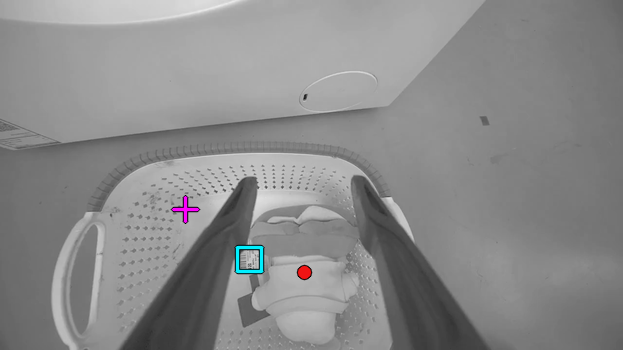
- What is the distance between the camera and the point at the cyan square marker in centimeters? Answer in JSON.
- {"value_cm": 35.4}
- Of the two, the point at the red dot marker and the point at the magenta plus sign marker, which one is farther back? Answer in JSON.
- {"value": "point at the magenta plus sign marker"}
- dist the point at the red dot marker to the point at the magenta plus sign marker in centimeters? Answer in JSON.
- {"value_cm": 20.8}
